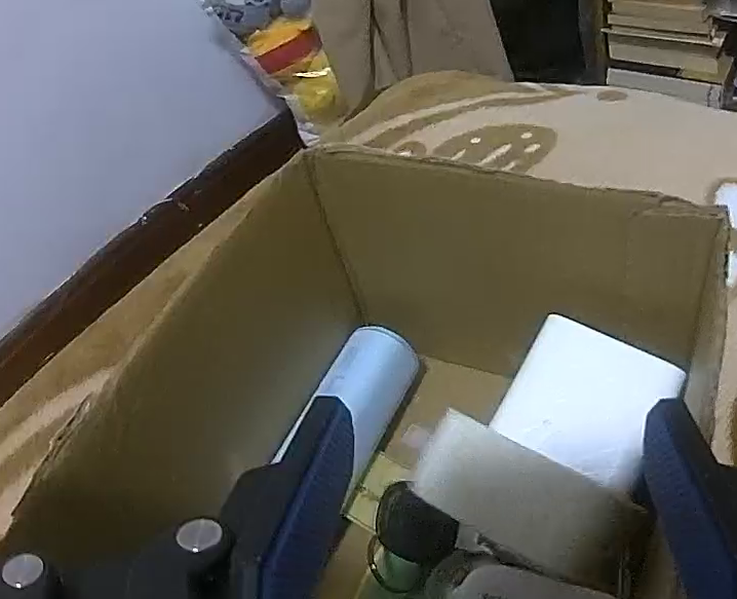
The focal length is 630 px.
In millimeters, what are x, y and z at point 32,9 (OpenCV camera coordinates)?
(-563, -435, 836)

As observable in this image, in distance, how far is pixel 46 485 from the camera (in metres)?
0.14

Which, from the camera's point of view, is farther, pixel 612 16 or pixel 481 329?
pixel 612 16

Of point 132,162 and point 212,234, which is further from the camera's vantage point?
point 132,162

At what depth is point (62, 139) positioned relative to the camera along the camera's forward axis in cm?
96.6

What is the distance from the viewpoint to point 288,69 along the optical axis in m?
1.04

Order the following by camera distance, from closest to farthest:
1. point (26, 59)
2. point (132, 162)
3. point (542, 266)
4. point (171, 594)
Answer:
point (171, 594) → point (542, 266) → point (26, 59) → point (132, 162)

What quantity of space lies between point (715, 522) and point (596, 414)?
111 millimetres

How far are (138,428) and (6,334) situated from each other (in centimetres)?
103.2

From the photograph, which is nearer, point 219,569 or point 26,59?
point 219,569

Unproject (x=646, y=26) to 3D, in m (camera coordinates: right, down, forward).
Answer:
(0.425, -0.431, 0.859)

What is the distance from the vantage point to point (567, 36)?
1007mm

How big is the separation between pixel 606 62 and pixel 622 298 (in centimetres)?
92.2

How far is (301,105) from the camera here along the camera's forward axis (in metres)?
1.10

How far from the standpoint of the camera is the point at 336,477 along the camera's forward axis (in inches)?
4.20

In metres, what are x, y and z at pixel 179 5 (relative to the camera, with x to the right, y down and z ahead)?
(-0.357, -0.503, 1.006)

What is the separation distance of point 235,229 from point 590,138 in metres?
0.27

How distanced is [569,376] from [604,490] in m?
0.06

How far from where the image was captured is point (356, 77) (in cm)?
102.8

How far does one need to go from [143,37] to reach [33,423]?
0.85 m

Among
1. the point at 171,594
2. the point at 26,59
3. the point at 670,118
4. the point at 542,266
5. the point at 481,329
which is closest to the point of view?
the point at 171,594

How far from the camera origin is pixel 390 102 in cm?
49.9

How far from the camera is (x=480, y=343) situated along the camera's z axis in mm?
244
